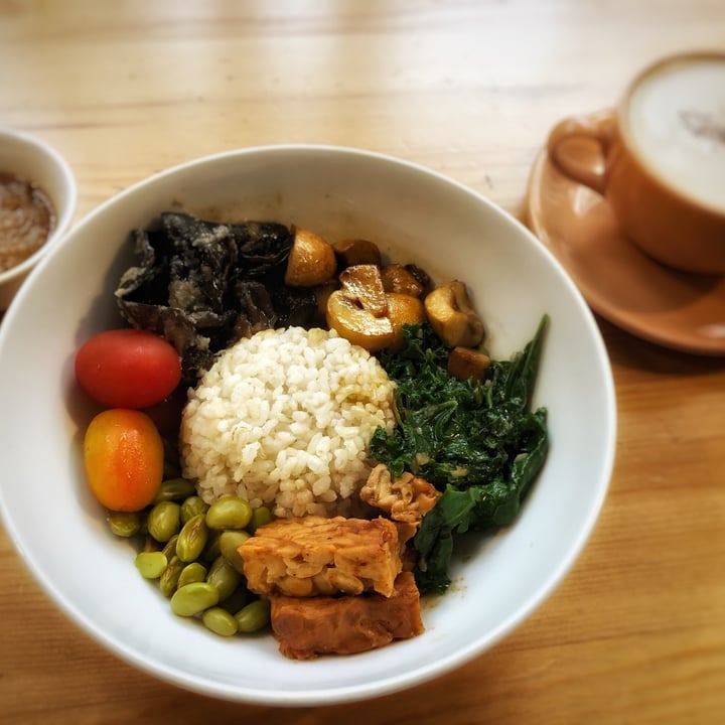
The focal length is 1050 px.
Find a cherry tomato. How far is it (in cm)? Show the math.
Pixel: (128, 368)
Edge pixels: (76, 366), (180, 371)
Size in pixels = sqrt((180 - 76)**2 + (371 - 366)**2) = 104 px
Physical size ~ 3.4 cm
Depth = focal length * physical size / size in pixels = 1050 * 3.4 / 104 = 34.3 cm
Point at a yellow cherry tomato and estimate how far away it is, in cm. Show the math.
Pixel: (123, 459)
Edge pixels: (118, 408), (128, 511)
Size in pixels = sqrt((128 - 118)**2 + (511 - 408)**2) = 103 px
Physical size ~ 3.2 cm
Depth = focal length * physical size / size in pixels = 1050 * 3.2 / 103 = 32.6 cm
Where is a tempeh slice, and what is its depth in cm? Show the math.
Pixel: (323, 557)
Edge pixels: (243, 559), (400, 553)
Size in pixels = sqrt((400 - 243)**2 + (559 - 553)**2) = 157 px
Physical size ~ 4.6 cm
Depth = focal length * physical size / size in pixels = 1050 * 4.6 / 157 = 30.8 cm
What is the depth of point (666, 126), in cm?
40.6
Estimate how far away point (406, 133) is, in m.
0.456
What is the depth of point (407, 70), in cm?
48.4
